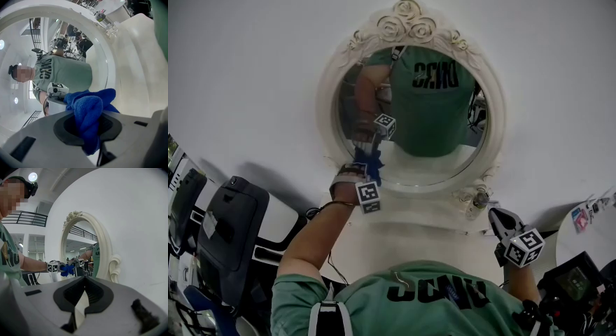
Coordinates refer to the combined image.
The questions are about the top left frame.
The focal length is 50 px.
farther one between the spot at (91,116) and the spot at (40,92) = The spot at (40,92).
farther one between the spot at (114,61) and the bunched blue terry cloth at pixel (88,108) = The spot at (114,61).
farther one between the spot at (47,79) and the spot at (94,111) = The spot at (47,79).
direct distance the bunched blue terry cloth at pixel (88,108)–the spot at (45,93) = 54.6 centimeters.
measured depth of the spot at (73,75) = 49.8 centimeters.
